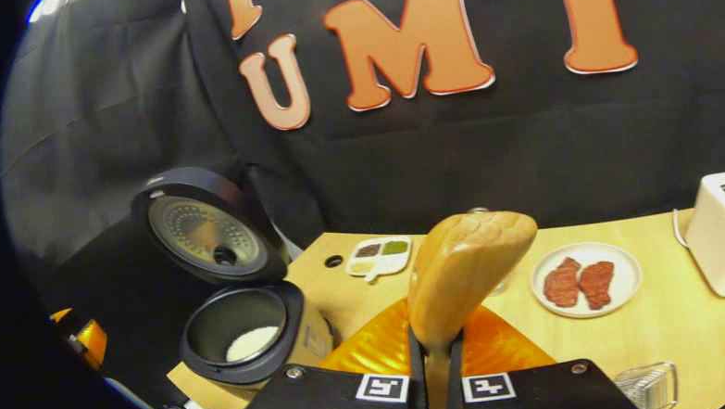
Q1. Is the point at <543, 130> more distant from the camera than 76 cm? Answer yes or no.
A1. No.

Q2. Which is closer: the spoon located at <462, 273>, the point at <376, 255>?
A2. The spoon located at <462, 273>.

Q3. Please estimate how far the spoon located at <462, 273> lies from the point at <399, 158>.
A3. Approx. 65.7 cm.

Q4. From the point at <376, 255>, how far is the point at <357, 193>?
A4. Approx. 22.8 cm.

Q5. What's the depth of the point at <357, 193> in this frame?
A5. Approx. 85.7 cm.

